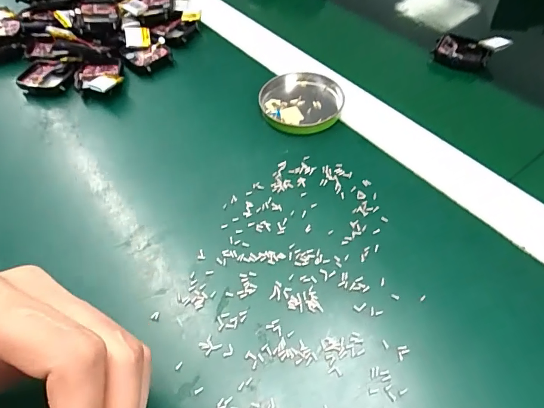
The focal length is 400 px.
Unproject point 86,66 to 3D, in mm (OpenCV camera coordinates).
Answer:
(-162, -120, 348)

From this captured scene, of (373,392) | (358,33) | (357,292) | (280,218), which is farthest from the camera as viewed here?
(358,33)

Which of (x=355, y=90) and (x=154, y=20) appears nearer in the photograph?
(x=355, y=90)

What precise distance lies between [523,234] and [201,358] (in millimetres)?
202

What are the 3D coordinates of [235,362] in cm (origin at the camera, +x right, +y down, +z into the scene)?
(-1.9, 8.1, 20.4)

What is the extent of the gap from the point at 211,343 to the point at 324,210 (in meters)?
0.11

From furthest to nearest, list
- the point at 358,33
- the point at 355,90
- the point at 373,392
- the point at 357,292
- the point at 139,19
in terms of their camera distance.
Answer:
the point at 358,33
the point at 139,19
the point at 355,90
the point at 357,292
the point at 373,392

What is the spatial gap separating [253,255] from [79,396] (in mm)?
128

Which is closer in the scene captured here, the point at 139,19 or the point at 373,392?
the point at 373,392

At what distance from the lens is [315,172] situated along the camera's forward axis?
0.28m

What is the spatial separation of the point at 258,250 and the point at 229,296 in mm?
33

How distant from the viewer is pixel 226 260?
240mm

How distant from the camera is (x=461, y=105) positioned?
1.276 ft

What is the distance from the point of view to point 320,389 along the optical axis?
195mm

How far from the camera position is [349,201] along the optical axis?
10.35 inches

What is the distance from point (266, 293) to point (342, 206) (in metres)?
0.08

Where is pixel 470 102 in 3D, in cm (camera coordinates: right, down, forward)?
(18.9, -9.7, 38.1)

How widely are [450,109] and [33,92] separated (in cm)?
38.4

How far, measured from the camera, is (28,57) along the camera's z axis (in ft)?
1.18

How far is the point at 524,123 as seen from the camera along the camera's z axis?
0.37m

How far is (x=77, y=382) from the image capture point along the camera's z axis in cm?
12.4

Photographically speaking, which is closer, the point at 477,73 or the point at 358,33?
the point at 477,73

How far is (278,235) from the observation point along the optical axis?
0.25 metres
